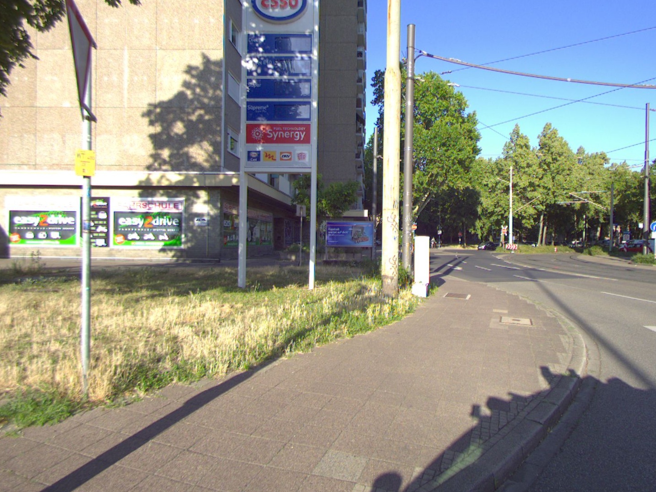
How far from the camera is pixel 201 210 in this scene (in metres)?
22.6

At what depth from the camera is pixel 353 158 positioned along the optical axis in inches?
1839

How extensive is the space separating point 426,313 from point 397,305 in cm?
55

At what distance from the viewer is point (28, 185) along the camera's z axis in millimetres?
23426

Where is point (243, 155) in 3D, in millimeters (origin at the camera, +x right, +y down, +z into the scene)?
(-1935, -2013, 10559)

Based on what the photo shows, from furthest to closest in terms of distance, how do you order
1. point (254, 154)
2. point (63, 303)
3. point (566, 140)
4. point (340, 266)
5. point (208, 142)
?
point (566, 140) → point (208, 142) → point (340, 266) → point (254, 154) → point (63, 303)

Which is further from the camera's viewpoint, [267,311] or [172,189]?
[172,189]

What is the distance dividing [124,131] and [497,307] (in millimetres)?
20410

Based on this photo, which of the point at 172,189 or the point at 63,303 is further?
the point at 172,189

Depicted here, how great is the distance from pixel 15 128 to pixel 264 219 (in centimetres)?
1426

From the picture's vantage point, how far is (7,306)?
7.45 metres

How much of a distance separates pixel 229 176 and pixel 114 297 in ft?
46.6

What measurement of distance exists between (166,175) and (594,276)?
19531mm

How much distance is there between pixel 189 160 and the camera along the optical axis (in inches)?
887

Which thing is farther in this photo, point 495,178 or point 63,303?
point 495,178

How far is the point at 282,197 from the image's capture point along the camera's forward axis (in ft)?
99.6

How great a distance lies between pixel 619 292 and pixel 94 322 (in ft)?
42.1

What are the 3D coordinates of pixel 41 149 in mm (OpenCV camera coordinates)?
(-14083, -4595, 23347)

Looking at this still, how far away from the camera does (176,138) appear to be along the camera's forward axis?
2260 centimetres

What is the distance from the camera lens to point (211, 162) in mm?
22454

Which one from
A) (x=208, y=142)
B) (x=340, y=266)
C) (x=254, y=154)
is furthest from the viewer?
(x=208, y=142)

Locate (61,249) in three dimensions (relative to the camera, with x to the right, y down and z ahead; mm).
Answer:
(-13064, 166, 23307)

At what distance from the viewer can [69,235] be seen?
23.3m
